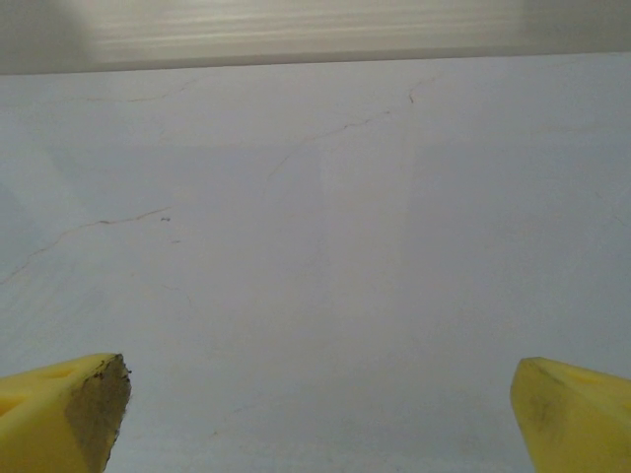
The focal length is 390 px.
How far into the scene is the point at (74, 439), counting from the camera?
8 centimeters
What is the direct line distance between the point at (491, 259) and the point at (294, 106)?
21 centimeters
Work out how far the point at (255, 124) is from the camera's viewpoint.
32 centimeters
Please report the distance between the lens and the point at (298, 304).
20 centimeters
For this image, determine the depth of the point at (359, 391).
17 centimeters
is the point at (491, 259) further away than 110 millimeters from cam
Yes
